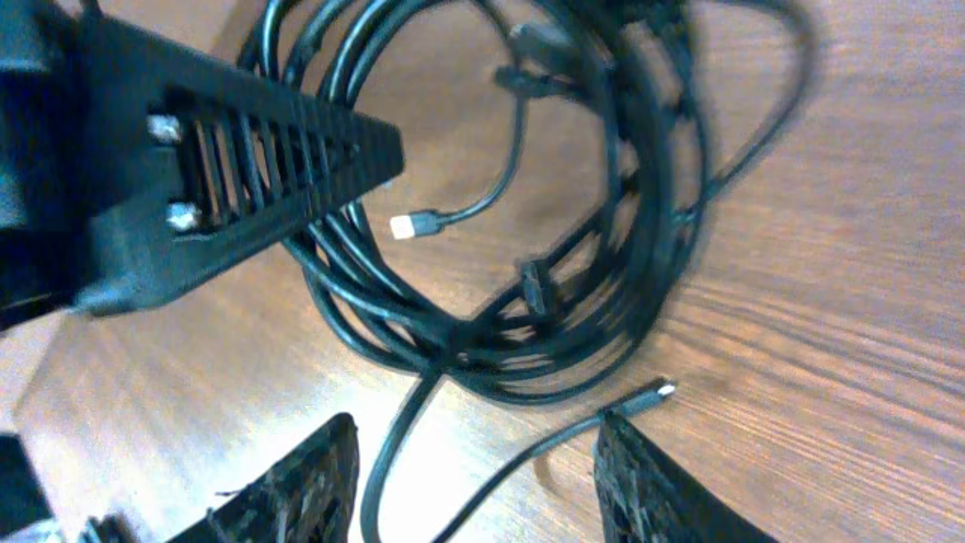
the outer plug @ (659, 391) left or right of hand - Right
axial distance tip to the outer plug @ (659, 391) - 4.9 inches
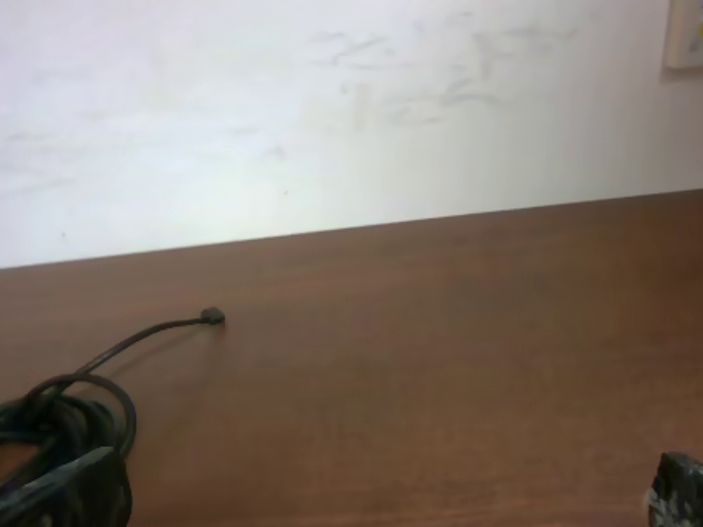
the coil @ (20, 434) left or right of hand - Left
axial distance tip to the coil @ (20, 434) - 8.0 inches
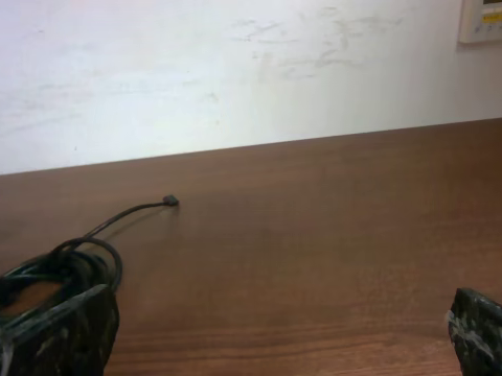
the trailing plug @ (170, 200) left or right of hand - Left
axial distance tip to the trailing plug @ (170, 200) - 13.7 inches
